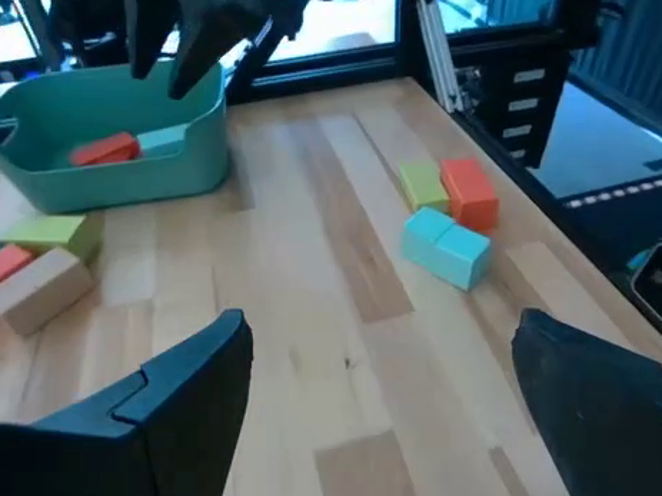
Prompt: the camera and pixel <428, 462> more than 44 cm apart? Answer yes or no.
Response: no

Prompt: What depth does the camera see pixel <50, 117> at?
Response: 48.0 cm

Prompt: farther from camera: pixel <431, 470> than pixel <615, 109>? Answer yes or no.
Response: no

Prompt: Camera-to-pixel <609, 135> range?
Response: 209.2 cm

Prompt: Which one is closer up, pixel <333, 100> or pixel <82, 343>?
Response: pixel <82, 343>

